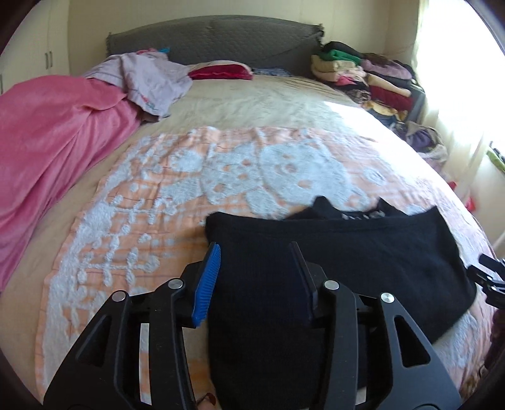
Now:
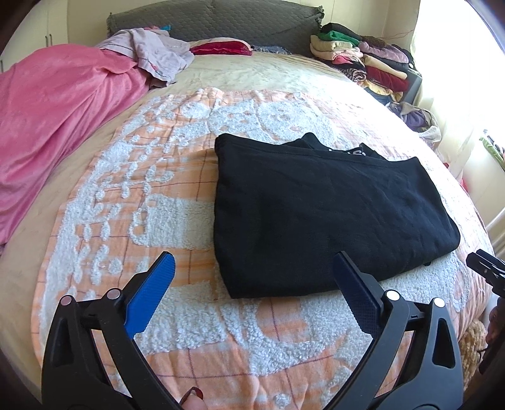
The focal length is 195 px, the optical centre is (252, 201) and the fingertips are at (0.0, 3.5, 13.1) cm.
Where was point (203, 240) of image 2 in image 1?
[196, 349]
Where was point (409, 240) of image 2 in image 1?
[425, 325]
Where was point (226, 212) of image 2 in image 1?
[220, 330]
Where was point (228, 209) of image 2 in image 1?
[222, 327]
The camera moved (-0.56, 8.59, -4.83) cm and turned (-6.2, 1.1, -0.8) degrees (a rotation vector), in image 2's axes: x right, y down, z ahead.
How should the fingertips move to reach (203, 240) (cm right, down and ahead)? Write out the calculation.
Match in image 1: (196, 349)
Lens distortion: too large to triangulate
Depth by eye ≈ 20.2 cm
Right of the camera ≈ -5.2 cm
Down from the camera ≈ 4.2 cm
From the fingertips = (right, down, depth) - fingertips = (-5.2, 4.2, 20.2) - (0.0, 3.5, 13.1) = (-5.2, 0.7, 7.1) cm
Between the fingers? no
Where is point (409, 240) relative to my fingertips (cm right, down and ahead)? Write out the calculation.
Match in image 1: (425, 325)
Lens distortion: too large to triangulate
Depth by eye ≈ 19.6 cm
Right of the camera ≈ 21.3 cm
Down from the camera ≈ 5.3 cm
From the fingertips = (right, down, depth) - fingertips = (21.3, 5.3, 19.6) - (0.0, 3.5, 13.1) = (21.3, 1.8, 6.5) cm
Between the fingers? no
